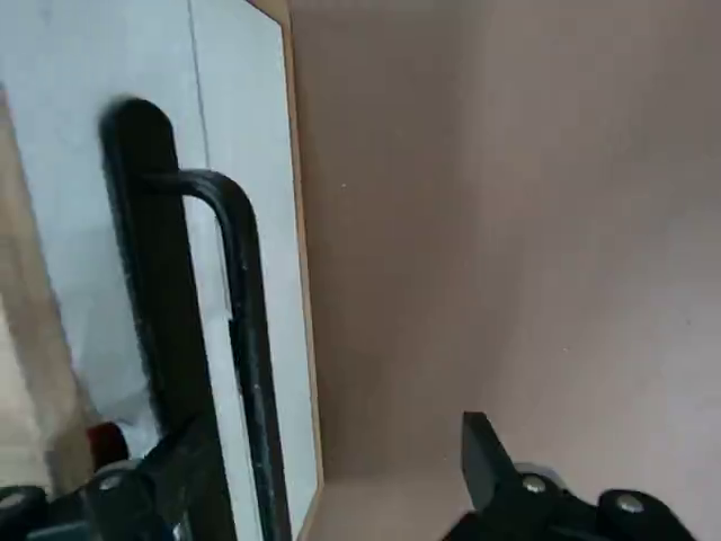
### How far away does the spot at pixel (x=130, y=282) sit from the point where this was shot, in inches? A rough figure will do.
It's 5 inches away.

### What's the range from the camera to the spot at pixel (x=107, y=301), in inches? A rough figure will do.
The spot at pixel (x=107, y=301) sits about 5 inches away.

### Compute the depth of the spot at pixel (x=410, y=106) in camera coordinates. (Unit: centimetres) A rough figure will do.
That's 26 centimetres.

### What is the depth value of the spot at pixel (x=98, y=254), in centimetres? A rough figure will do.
Estimated at 12 centimetres.

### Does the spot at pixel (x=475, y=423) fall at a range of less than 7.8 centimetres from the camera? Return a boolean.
false

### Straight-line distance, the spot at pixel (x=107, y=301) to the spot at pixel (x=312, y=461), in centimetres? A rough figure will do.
Estimated: 26 centimetres.

